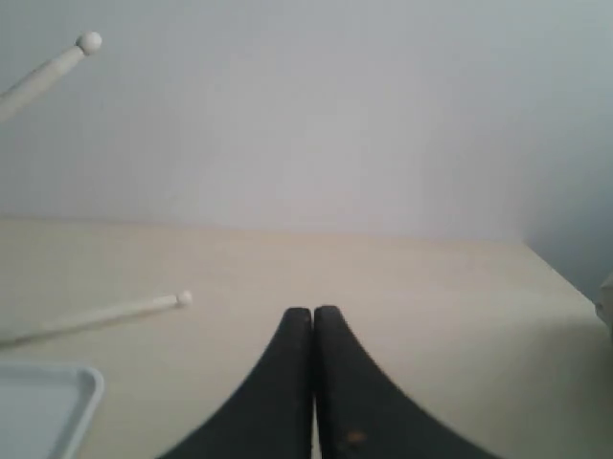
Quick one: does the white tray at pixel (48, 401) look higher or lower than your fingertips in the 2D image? lower
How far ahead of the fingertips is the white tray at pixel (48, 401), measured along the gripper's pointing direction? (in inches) 8.2
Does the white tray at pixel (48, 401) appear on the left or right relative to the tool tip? left
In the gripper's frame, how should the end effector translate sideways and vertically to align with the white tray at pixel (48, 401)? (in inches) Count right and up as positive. [-8.2, -8.1]
